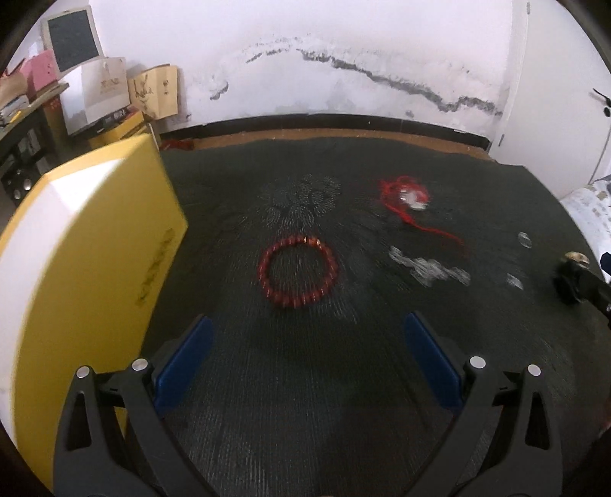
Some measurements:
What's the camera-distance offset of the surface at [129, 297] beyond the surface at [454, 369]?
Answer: by 6.9 cm
